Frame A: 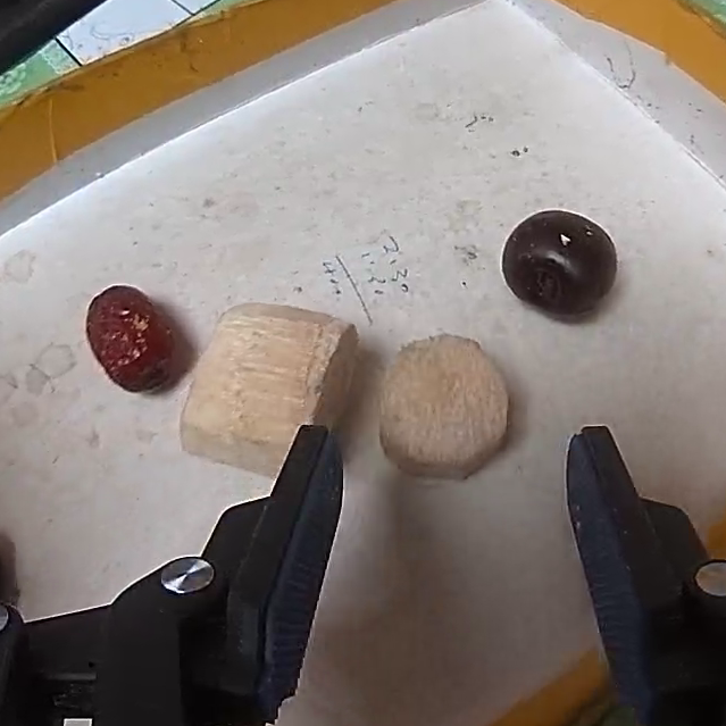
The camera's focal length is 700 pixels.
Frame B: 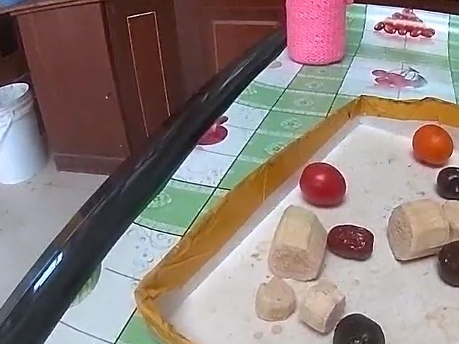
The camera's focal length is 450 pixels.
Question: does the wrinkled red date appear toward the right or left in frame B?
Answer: right

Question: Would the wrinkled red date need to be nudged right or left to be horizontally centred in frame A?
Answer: right

